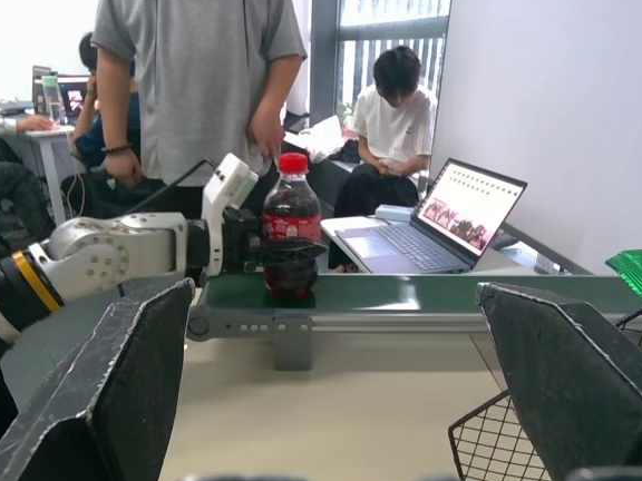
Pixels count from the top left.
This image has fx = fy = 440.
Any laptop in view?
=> yes
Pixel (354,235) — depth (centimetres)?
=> It's roughly 118.5 centimeters from the lens.
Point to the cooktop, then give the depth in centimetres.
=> I can't tell, because I don't see any cooktop.
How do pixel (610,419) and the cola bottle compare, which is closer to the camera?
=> Pixel (610,419) sits closer.
